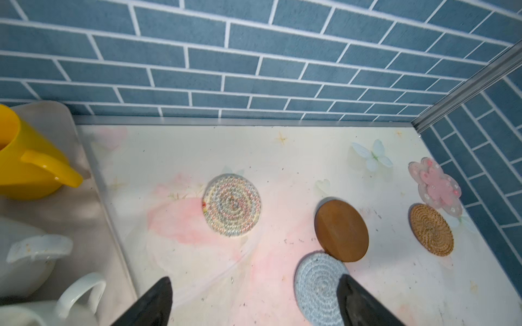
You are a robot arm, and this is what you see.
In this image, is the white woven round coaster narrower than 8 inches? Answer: Yes.
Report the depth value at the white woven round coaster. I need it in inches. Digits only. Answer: 13
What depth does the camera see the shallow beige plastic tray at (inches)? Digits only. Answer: 11
